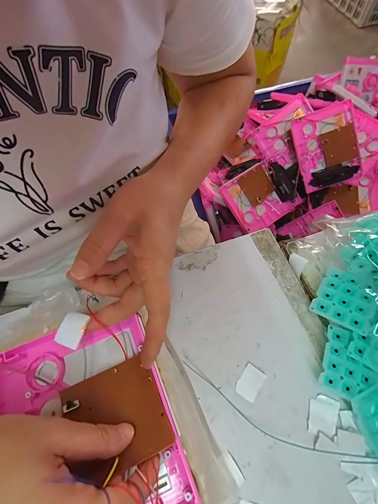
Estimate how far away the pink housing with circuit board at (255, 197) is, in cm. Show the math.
Endpoints: (241, 227), (296, 191)
True size ≈ 15.2 cm
Apparent size = √((296 − 241)² + (227 − 191)²) = 66 px
Focal length ≈ 260 px
Depth = focal length × true size / apparent size = 260 × 15.2 / 66 = 59.9 cm
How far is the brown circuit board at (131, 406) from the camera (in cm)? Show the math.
Endpoints: (68, 463), (168, 416)
True size ≈ 8.7 cm
Apparent size = √((168 − 68)² + (463 − 416)²) = 110 px
Depth = focal length × true size / apparent size = 260 × 8.7 / 110 = 20.6 cm
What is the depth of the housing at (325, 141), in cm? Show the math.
Endpoints: (310, 113), (329, 186)
True size ≈ 16.4 cm
Apparent size = √((329 − 310)² + (186 − 113)²) = 75 px
Depth = focal length × true size / apparent size = 260 × 16.4 / 75 = 56.9 cm
